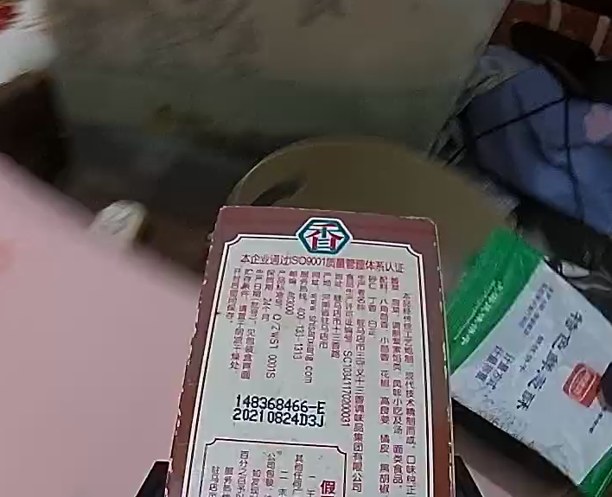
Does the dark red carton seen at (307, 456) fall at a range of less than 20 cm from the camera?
Yep.
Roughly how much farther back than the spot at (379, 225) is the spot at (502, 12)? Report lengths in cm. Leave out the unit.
22.6
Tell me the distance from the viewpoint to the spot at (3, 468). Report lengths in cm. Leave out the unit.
19.3
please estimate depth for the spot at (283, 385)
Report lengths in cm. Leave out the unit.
10.6
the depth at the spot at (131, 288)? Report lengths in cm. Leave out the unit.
26.9
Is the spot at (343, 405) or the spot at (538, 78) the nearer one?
spot at (343, 405)
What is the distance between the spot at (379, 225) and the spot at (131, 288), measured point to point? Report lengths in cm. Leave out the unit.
17.6
